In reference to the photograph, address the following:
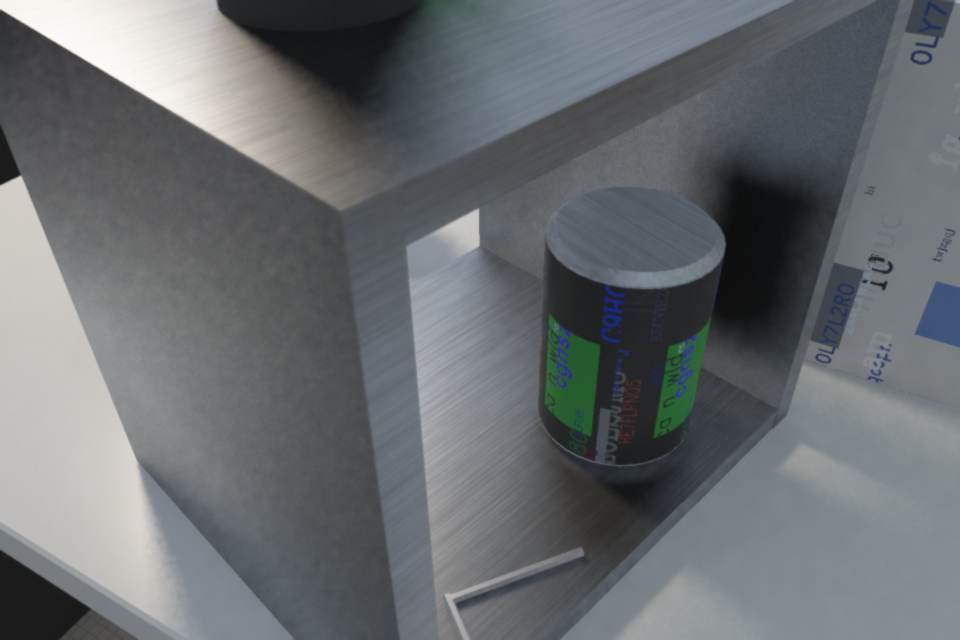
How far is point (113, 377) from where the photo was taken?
0.36 meters

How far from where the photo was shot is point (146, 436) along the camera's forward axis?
36.4cm

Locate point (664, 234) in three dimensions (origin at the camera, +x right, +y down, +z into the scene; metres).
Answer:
(0.075, -0.035, 0.336)

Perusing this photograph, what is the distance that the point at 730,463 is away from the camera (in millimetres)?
394

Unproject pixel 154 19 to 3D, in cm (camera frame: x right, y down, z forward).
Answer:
(-9.0, -8.3, 22.7)

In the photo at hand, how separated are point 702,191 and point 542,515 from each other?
166 millimetres

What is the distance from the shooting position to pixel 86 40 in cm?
21.4

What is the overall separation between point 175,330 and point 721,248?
0.21 metres

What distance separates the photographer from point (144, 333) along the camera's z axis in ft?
0.93

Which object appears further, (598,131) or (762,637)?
(762,637)

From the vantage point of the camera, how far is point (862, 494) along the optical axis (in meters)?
0.39

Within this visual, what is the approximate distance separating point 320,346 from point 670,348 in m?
0.19

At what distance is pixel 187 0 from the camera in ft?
0.79

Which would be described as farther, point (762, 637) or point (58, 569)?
point (58, 569)

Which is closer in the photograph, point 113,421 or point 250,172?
point 250,172

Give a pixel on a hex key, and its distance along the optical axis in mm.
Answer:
(497, 583), 332 mm

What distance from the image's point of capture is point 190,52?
0.21m

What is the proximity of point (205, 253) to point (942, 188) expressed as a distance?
32.7 cm
